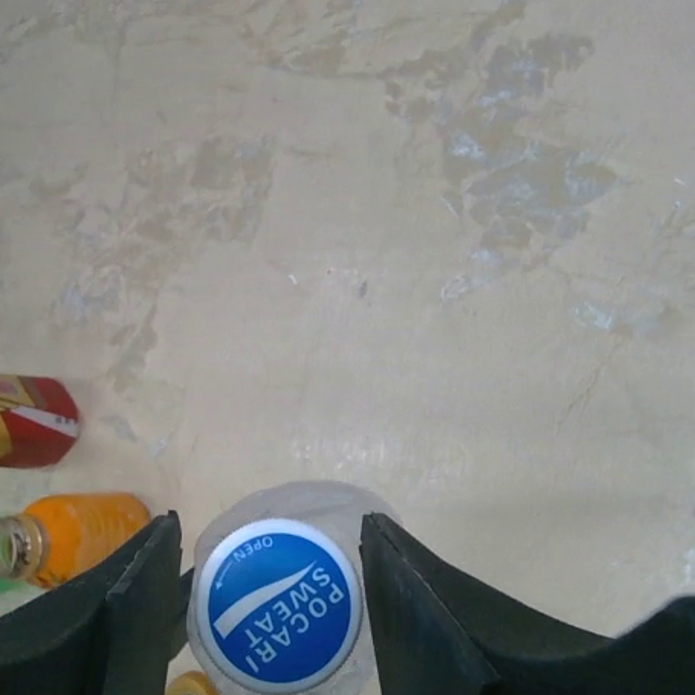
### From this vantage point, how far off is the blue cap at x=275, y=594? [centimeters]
12 cm

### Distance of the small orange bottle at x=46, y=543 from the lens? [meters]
0.41 m

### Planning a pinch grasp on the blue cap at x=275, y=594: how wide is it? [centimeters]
3 cm

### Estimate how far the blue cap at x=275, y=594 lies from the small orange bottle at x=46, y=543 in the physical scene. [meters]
0.33 m

